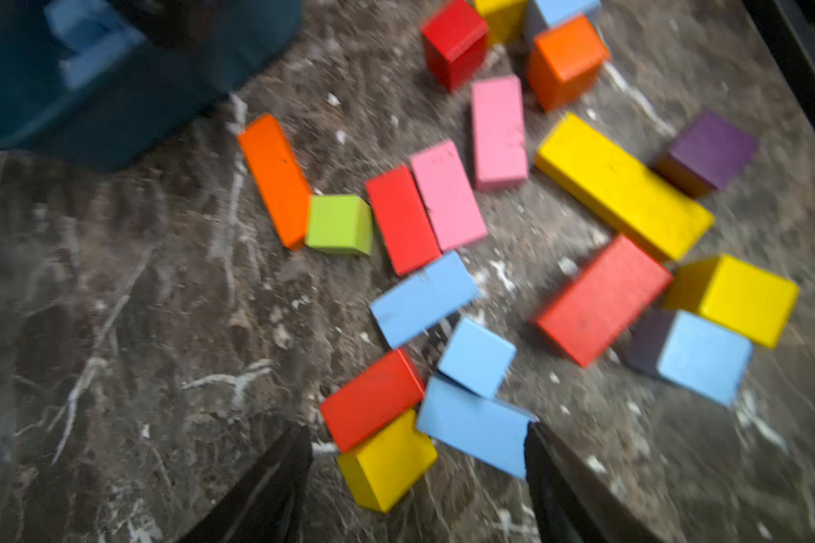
**Would denying that the blue building block at (439, 289) is to the left of the blue cube at (684, 349) be a mistake?**
yes

**To put a marker next to the blue building block at (439, 289) on the side farthest from the blue cube at (684, 349), should it go on the left or right of the blue building block at (439, 289) in the photo?**
left

